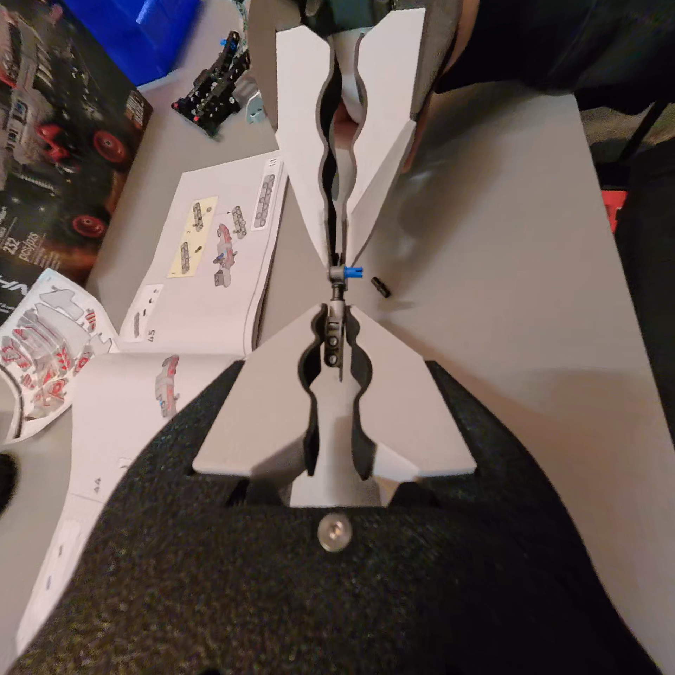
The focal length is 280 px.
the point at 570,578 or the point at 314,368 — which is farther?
the point at 314,368

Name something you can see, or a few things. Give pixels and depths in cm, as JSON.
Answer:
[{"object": "grey table", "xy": [493, 255], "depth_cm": 17.2}]

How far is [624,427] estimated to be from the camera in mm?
128

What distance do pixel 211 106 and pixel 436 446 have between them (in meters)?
0.376

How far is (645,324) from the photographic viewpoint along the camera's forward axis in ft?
0.488

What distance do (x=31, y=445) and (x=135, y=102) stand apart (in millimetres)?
382

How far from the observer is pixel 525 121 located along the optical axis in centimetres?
19.6

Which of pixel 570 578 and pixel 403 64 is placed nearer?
pixel 570 578

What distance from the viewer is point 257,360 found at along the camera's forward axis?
9.7 cm

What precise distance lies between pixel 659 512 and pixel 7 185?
45.7cm

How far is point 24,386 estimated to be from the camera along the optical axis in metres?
0.255

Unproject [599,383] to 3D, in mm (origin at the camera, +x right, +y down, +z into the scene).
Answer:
(126, 22, 136)

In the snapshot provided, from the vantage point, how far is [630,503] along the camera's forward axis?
119 mm

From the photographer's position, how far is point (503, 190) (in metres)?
0.184

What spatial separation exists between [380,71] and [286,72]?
4.2cm

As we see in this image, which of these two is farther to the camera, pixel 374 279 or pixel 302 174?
pixel 374 279

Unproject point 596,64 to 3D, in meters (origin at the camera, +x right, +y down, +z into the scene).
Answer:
(0.167, -0.176, 0.183)

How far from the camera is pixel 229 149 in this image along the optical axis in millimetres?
285
